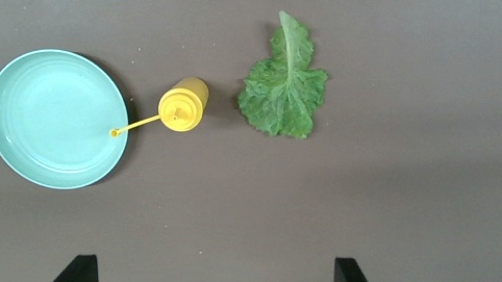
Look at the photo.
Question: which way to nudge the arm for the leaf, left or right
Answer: right

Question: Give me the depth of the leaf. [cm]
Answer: 54.9

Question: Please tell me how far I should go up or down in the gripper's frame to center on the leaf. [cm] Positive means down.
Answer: -4.9

